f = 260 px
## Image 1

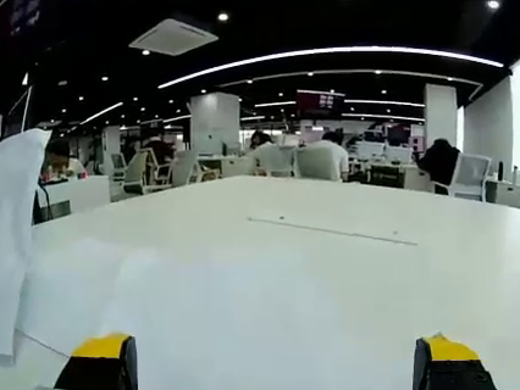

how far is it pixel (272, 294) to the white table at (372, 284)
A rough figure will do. About 10 cm apart.
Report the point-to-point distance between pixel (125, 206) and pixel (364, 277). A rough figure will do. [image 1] Best guess: 58 cm.
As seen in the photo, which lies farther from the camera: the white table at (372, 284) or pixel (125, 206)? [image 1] Looks like pixel (125, 206).
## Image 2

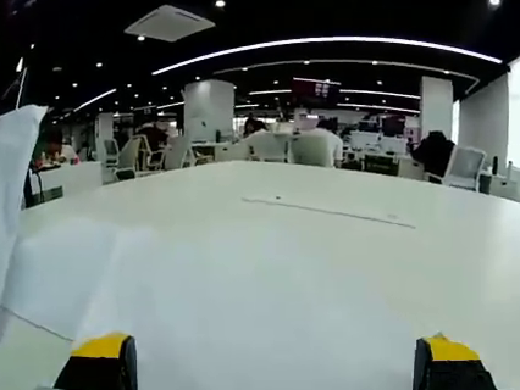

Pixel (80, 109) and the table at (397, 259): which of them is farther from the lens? It's pixel (80, 109).
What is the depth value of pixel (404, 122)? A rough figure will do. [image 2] I'd say 471 cm.
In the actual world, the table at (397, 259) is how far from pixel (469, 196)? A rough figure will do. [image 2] Best guess: 60 cm.
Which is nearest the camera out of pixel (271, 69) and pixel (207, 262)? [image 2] Pixel (207, 262) is the nearer one.
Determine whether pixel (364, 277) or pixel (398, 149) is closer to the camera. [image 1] Looks like pixel (364, 277).
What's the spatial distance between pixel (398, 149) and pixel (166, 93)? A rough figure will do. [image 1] That's roughly 462 cm.
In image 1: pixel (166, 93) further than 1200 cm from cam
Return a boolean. false
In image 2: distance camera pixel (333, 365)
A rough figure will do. The camera is 11 cm from pixel (333, 365).
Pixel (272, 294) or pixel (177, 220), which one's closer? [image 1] Looks like pixel (272, 294).
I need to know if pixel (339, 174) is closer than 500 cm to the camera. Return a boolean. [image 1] true
